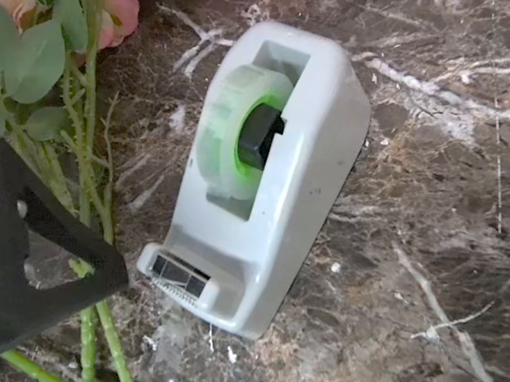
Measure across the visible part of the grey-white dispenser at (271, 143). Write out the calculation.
True size ≈ 11.0 cm
Opposite edges: (189, 311), (324, 38)
Size in the image = √((324 − 189)² + (311 − 38)²) = 305 px
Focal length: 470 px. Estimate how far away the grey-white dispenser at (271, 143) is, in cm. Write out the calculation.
Depth = focal length × true size / size in the image = 470 × 11.0 / 305 = 17.0 cm
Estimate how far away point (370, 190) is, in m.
0.213
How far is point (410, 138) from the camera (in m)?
0.217
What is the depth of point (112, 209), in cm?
24.2
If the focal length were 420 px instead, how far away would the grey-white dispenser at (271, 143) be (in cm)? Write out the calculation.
Depth = focal length × true size / size in the image = 420 × 11.0 / 305 = 15.1 cm
